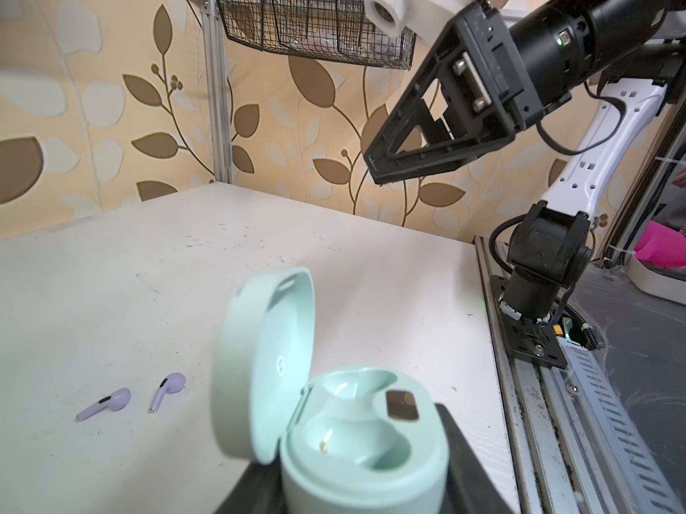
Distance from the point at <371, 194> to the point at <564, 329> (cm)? ~50.8 cm
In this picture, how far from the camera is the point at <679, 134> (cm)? Around 48.2 cm.
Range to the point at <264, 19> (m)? Roughly 0.654 m from the viewpoint.
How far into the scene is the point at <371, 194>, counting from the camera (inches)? 29.9 in from the camera.
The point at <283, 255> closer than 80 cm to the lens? Yes
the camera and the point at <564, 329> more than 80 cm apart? No
